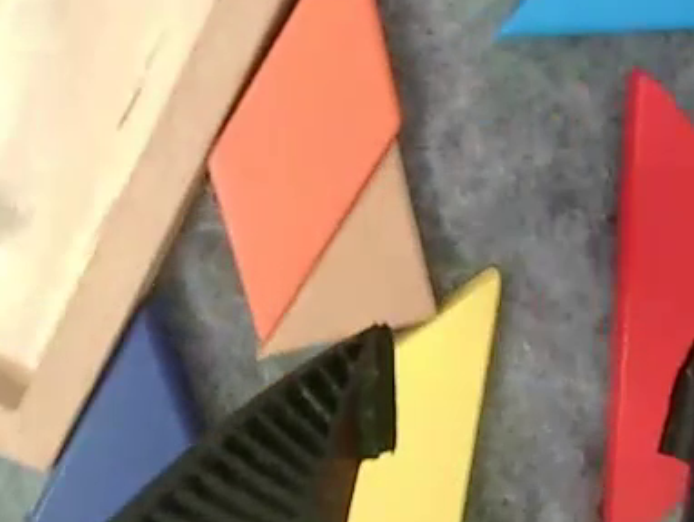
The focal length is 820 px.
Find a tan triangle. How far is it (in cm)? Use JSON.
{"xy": [360, 270], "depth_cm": 15.3}
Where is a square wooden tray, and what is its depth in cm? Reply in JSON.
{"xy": [162, 173], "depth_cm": 14.5}
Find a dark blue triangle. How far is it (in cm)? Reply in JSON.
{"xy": [126, 428], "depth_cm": 15.5}
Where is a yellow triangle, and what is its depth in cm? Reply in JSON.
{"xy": [416, 481], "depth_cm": 16.2}
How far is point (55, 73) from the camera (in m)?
0.148
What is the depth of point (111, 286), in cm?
14.9
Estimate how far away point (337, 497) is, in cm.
10.2
